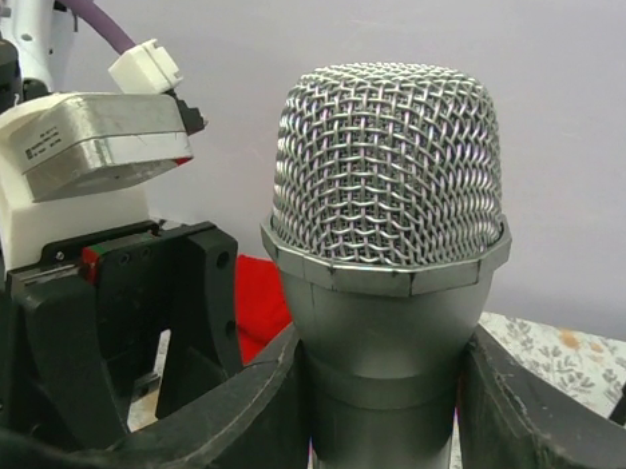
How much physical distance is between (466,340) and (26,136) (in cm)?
15.3

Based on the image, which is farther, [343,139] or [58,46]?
[58,46]

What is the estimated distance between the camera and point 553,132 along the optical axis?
67.8 centimetres

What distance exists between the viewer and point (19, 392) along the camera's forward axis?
199 millimetres

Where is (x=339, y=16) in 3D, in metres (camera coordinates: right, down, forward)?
(0.032, -0.244, 0.660)

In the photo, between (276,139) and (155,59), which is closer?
(155,59)

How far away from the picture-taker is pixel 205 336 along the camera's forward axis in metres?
0.247

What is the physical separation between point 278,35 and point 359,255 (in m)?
0.630

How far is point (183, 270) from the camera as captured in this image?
0.249 meters

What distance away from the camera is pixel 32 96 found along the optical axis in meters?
0.349

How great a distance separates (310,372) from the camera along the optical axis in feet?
0.391

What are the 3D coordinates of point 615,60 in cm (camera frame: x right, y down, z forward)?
(34.6, -20.0, 62.8)

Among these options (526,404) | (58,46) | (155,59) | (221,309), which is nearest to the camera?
(526,404)

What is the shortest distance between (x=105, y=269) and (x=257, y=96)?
532mm

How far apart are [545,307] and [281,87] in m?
0.469

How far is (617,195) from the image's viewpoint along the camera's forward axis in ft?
2.297

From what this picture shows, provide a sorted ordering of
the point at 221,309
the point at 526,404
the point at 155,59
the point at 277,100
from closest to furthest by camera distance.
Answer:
the point at 526,404, the point at 155,59, the point at 221,309, the point at 277,100

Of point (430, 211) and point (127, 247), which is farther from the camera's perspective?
point (127, 247)

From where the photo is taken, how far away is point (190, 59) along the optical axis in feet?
2.331

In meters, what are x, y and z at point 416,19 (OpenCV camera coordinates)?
(0.117, -0.241, 0.646)

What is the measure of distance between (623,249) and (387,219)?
0.756m

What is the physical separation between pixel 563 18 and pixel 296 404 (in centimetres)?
64.4

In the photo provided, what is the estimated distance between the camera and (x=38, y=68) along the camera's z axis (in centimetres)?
37.3
